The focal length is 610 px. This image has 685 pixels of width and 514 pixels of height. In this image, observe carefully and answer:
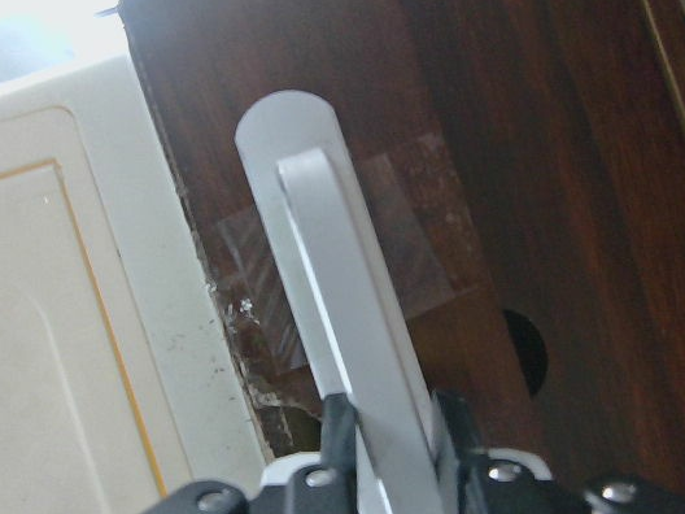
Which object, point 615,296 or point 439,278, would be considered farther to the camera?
point 615,296

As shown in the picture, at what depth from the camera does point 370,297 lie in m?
0.15

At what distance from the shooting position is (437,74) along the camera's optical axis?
22.4 cm

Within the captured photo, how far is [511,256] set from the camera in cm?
22.3

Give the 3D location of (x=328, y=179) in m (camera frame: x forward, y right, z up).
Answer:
(0.151, -0.003, 0.019)

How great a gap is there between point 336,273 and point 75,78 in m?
0.14

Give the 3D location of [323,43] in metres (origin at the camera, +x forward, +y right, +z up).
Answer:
(0.181, -0.006, 0.063)

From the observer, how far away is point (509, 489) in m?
0.10

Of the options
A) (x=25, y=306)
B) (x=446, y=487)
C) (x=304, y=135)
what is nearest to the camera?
(x=446, y=487)

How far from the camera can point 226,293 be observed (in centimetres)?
18.4

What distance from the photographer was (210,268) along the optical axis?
0.18m

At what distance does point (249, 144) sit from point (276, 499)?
96mm

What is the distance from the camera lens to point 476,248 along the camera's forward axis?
182 mm

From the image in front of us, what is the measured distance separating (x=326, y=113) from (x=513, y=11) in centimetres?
10.4

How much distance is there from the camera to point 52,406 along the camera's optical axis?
0.22 meters

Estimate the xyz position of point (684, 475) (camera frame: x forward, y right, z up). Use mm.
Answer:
(222, 128, -82)

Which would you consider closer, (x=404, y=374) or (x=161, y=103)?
(x=404, y=374)

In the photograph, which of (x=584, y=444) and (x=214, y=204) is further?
(x=584, y=444)

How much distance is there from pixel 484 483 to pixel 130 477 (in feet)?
0.52

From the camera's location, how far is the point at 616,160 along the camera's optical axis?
22.5 cm

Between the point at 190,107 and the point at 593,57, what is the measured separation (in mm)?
149

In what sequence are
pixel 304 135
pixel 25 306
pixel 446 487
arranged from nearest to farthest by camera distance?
pixel 446 487 → pixel 304 135 → pixel 25 306

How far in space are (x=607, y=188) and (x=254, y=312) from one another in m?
0.14
